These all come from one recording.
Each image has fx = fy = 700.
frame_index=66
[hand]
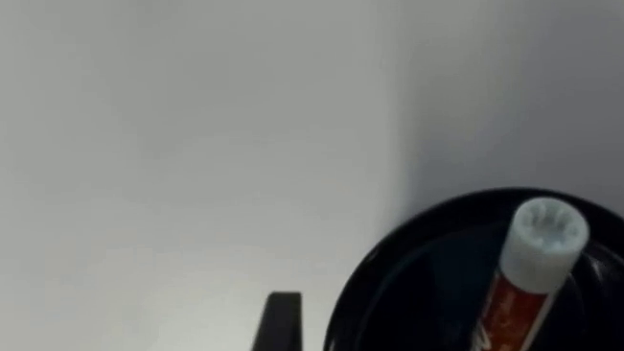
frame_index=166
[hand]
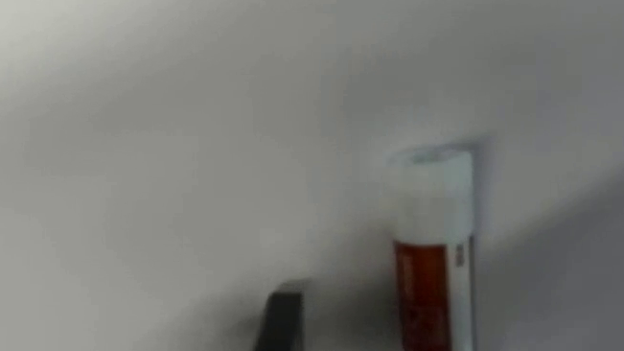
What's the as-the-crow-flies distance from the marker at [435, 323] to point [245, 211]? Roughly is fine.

5 centimetres.

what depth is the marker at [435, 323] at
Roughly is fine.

16 centimetres.

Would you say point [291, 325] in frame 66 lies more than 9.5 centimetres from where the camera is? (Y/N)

Y.

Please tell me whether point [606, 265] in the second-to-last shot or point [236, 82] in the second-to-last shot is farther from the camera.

Point [236, 82] in the second-to-last shot.

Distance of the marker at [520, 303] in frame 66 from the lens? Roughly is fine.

18 centimetres.

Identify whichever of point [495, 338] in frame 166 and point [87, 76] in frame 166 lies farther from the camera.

Point [495, 338] in frame 166.

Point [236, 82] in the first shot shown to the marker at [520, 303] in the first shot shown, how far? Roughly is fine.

15 centimetres.

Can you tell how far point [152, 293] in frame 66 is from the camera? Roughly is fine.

29 centimetres.

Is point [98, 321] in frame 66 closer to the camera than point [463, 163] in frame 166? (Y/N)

N.

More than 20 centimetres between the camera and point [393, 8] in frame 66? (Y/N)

Y.

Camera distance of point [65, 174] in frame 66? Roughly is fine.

29 centimetres.

